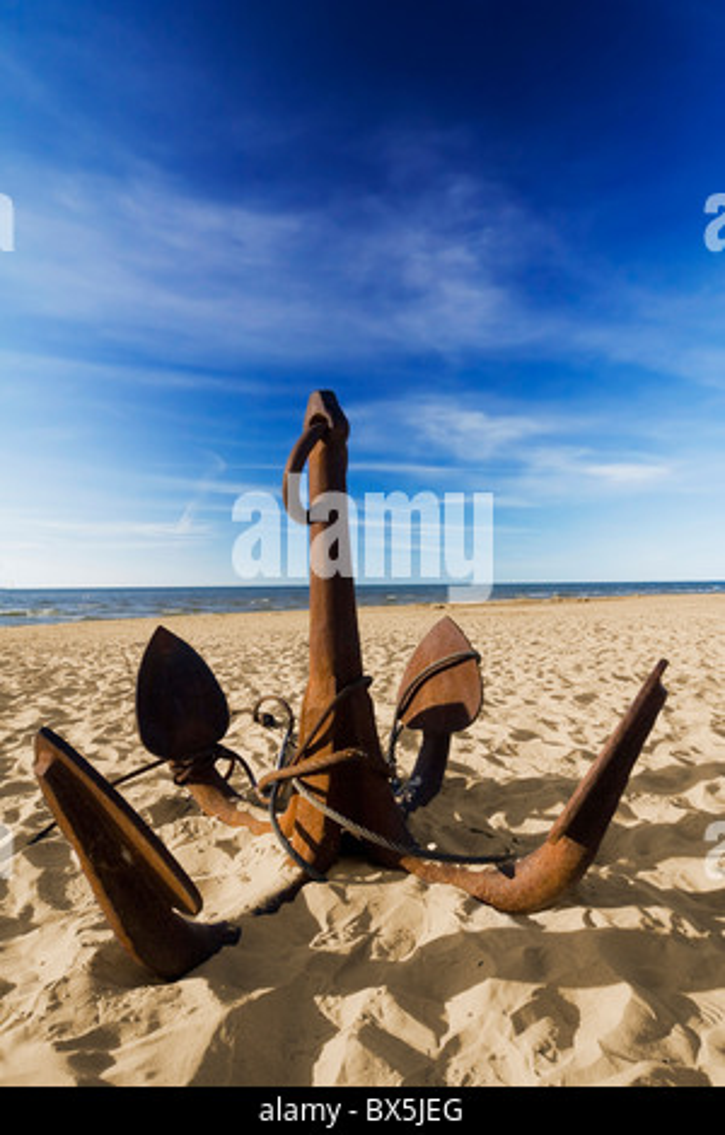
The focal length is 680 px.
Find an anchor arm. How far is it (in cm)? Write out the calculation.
Position in the image: (126, 865)
Opposite edges: (37, 735), (194, 967)
Size in the image = √((194 - 37)² + (967 - 735)²) = 280 px
Physical size ≈ 43.6 cm
Depth = focal length × physical size / size in the image = 680 × 43.6 / 280 = 105.9 cm
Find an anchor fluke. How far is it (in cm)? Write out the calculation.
Position in the image: (569, 827)
Opposite edges: (486, 904), (665, 662)
Size in the image = √((665 - 486)² + (904 - 662)²) = 301 px
Physical size ≈ 51.4 cm
Depth = focal length × physical size / size in the image = 680 × 51.4 / 301 = 116.1 cm
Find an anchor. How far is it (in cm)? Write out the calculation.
Position in the image: (315, 754)
Opposite edges: (54, 812), (658, 682)
Size in the image = √((658 - 54)² + (812 - 682)²) = 618 px
Physical size ≈ 127.7 cm
Depth = focal length × physical size / size in the image = 680 × 127.7 / 618 = 140.5 cm
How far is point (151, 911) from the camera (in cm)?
109.4
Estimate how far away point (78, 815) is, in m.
1.02
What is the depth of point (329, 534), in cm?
137.8
